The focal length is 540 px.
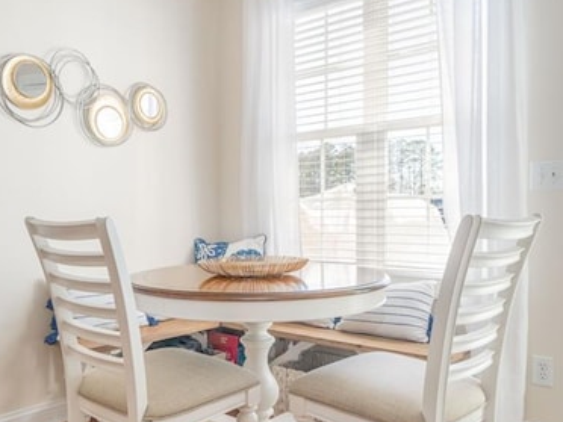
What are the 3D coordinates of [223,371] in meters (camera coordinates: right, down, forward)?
(-0.19, 0.50, 1.69)

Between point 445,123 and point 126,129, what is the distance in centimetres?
163

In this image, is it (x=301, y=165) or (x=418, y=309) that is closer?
(x=418, y=309)

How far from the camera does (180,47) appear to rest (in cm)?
324

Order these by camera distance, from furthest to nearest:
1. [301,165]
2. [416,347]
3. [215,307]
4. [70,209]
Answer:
1. [301,165]
2. [70,209]
3. [416,347]
4. [215,307]

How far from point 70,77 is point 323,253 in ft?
5.34

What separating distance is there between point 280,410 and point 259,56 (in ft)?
6.28

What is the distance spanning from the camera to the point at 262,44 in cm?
307

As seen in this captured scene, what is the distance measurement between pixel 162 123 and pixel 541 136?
195cm

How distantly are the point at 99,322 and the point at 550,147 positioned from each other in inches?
82.0

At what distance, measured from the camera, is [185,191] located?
325 cm

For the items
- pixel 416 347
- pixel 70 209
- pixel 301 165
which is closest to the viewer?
pixel 416 347

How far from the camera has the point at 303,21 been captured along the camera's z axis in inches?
122

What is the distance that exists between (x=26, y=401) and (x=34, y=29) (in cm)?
175

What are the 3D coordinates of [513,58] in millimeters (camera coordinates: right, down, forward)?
(934, -618, 2225)

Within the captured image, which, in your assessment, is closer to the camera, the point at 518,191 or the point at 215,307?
the point at 215,307

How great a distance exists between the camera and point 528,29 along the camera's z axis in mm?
2289

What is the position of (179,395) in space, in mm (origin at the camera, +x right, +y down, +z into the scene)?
(-289, 519, 1505)

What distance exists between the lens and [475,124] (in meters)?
2.28

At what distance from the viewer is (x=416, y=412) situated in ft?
4.62

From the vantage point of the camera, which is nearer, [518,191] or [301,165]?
[518,191]

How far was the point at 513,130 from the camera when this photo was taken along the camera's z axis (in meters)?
2.23

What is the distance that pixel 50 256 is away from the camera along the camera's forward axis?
1.56m
